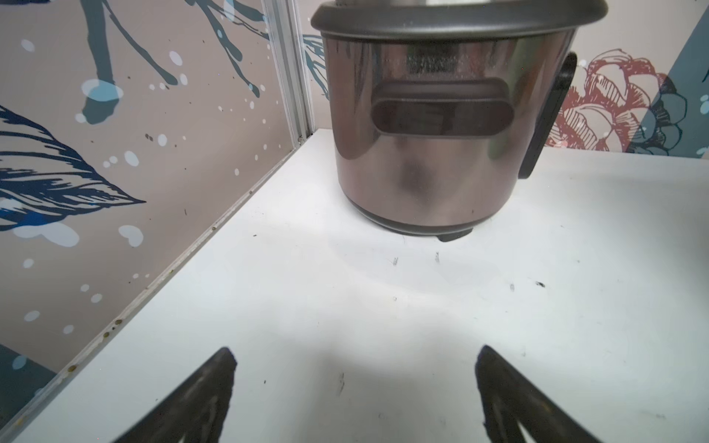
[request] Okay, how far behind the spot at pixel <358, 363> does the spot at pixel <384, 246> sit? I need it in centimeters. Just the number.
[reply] 7.7
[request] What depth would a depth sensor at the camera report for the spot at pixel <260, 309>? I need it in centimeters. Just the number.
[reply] 20.9
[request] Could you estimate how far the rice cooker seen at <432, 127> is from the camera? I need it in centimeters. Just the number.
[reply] 13.9
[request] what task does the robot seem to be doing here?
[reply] It seems to be approaching or working with a rice cooker, though the exact task isn't clear from one frame.
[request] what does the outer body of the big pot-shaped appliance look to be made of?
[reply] Shiny metal, probably steel
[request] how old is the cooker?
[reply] Can't tell from a photo.
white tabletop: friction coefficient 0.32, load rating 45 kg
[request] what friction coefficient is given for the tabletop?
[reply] 0.32
